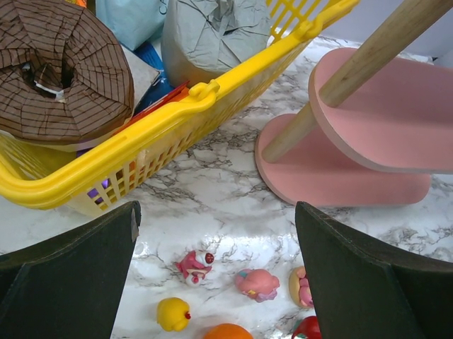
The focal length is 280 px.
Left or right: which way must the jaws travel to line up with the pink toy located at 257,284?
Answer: It's right for the pink toy located at 257,284.
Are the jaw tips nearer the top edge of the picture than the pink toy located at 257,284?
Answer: Yes.
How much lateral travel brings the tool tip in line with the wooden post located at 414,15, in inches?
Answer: 6.0 inches right or so.
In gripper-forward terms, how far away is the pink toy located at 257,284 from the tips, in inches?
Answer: The pink toy located at 257,284 is 1.5 inches ahead.
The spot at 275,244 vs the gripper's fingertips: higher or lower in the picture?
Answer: In the picture, the spot at 275,244 appears lower than the gripper's fingertips.
